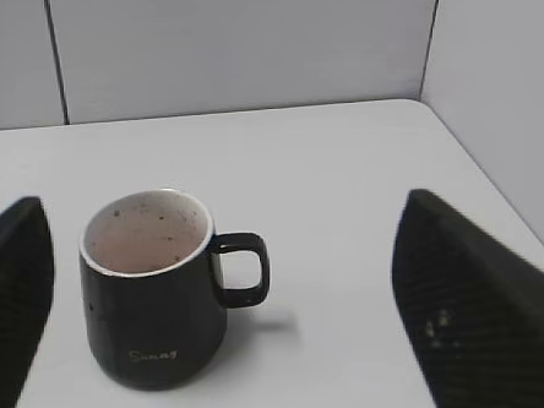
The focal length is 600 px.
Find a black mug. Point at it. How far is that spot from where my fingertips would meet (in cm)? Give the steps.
Where the fingertips would meet: pixel (227, 244), depth ≈ 12.1 cm
Black mug: pixel (151, 289), depth ≈ 32.2 cm
Forward = object depth - fingertip depth = 32.2 - 12.1 = 20.1 cm
Right of the fingertips ≈ -4.3 cm
Down from the fingertips ≈ 6.6 cm
Straight-line distance = √(forward² + right² + down²) = √(20.1² + (-4.3)² + 6.6²) = 21.6 cm
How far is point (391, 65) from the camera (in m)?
0.650
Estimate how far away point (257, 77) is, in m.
0.639
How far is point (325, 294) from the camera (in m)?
0.419
